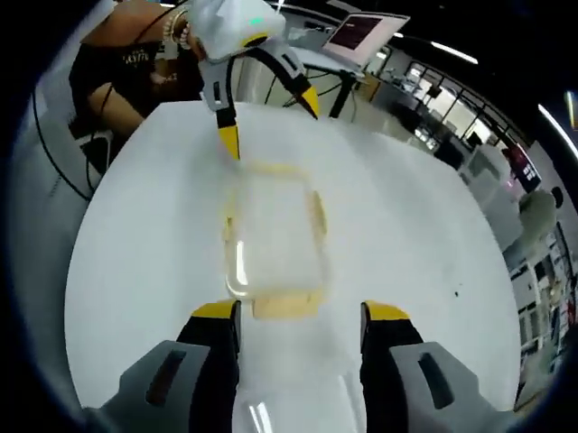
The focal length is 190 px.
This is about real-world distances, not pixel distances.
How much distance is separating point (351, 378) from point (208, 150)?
14.07 inches

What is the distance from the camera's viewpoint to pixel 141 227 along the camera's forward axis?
16.6cm

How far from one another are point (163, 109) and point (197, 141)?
195 millimetres

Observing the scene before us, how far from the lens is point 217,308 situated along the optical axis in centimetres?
9.0

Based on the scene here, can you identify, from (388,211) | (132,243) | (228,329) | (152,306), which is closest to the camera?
(228,329)

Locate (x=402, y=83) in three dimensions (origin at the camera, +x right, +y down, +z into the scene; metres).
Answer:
(2.829, -3.662, 3.579)

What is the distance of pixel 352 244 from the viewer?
23.8 centimetres

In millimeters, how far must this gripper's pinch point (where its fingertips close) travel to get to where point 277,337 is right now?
65

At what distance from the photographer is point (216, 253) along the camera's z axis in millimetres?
181

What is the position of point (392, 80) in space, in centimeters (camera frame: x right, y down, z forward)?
(259.3, -377.9, 369.5)

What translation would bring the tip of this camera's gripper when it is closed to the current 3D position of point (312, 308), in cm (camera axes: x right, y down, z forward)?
(0.5, 3.3, 4.9)

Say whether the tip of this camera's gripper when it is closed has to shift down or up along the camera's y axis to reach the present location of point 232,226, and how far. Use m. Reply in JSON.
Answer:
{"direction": "up", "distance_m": 0.047}

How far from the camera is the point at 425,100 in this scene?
3335 millimetres

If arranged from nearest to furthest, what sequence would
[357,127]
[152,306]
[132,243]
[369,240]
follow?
[152,306]
[132,243]
[369,240]
[357,127]

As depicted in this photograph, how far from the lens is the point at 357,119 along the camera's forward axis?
287.9cm

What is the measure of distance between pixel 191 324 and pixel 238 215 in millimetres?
154

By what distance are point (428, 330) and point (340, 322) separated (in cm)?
14.9

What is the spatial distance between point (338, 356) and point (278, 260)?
0.395ft

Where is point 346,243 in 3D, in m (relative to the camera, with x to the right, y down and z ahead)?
(0.063, 0.030, 0.236)

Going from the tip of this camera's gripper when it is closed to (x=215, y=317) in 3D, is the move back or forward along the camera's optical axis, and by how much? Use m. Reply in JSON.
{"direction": "back", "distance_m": 0.046}

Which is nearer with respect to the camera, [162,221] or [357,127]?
[162,221]

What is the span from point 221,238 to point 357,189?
0.225 metres

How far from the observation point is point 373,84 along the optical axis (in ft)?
12.123

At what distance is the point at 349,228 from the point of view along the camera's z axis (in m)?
0.251

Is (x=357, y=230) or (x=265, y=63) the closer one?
(x=265, y=63)

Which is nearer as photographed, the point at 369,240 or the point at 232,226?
the point at 232,226

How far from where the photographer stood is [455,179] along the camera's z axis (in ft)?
1.987
